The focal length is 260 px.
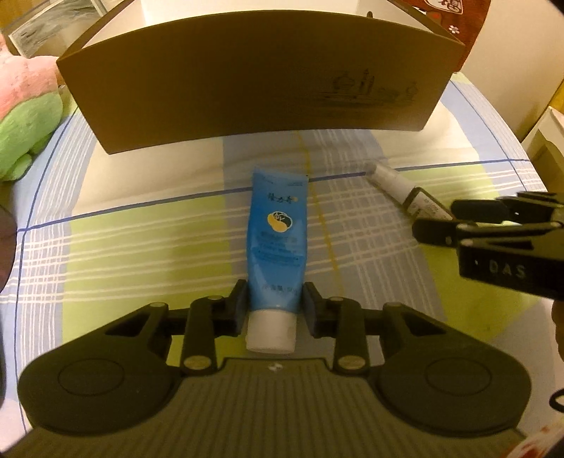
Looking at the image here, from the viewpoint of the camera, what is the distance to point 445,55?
0.516ft

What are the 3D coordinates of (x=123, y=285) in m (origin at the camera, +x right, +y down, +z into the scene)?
(-0.111, 0.045, 0.167)

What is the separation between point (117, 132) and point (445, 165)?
0.325 m

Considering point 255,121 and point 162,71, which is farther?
point 255,121

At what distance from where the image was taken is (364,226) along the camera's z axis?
0.642ft

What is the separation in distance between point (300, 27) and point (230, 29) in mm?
47

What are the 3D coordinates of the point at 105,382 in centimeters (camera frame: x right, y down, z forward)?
(-4.1, 3.8, 4.5)

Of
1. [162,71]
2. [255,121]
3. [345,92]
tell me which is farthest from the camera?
[255,121]

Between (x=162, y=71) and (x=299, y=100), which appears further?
(x=299, y=100)

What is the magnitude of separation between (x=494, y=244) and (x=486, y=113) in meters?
0.353

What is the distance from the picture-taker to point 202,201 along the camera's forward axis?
7.94 inches

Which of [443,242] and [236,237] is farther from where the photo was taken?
[236,237]

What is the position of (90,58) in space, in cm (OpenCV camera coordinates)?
(-13.4, -12.0, 12.6)

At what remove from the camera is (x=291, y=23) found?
13.8 cm

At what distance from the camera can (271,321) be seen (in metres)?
0.137

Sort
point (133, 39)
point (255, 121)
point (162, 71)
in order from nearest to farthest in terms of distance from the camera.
point (133, 39)
point (162, 71)
point (255, 121)

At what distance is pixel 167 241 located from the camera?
18.5 cm

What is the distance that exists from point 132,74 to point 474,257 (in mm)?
248

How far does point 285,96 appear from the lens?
0.199 m

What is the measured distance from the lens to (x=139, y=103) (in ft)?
0.584

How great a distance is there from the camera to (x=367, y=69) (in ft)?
0.582

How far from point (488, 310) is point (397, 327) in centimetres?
17.0

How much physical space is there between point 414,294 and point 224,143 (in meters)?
0.203
